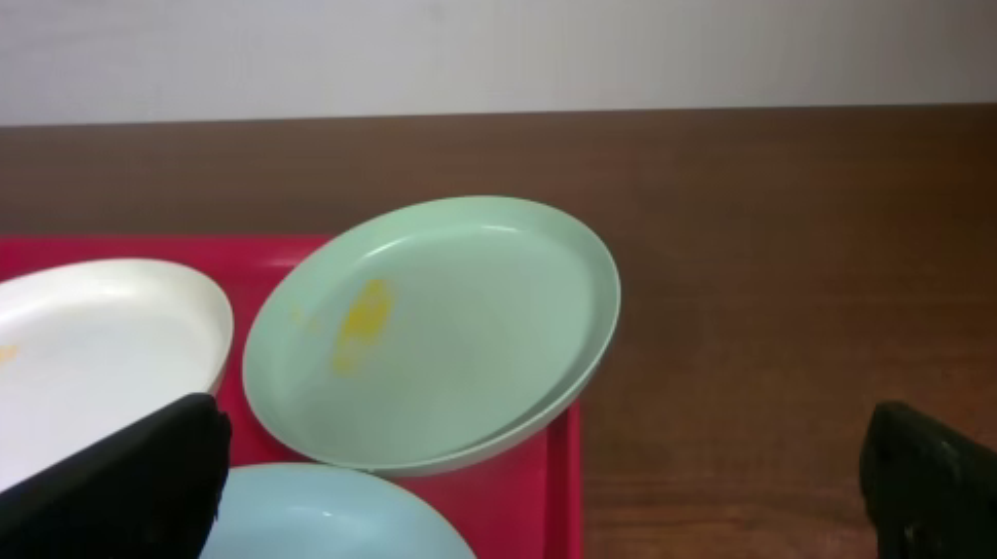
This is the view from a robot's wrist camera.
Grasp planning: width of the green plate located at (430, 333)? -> Side to side, the width of the green plate located at (430, 333) is about 7.3 inches.
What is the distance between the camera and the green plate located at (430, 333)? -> Seen from the camera, the green plate located at (430, 333) lies at a depth of 13.7 inches.
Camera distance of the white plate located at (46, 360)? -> The white plate located at (46, 360) appears at a camera distance of 13.6 inches.
